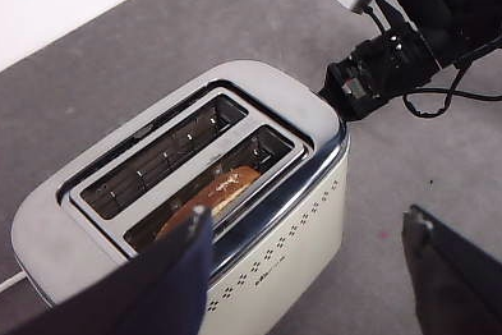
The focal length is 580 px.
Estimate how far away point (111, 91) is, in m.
0.76
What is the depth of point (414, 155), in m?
0.69
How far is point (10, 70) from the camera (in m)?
0.79
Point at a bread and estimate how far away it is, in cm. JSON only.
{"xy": [228, 186], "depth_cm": 44.5}
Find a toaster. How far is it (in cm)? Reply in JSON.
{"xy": [244, 114], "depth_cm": 49.1}
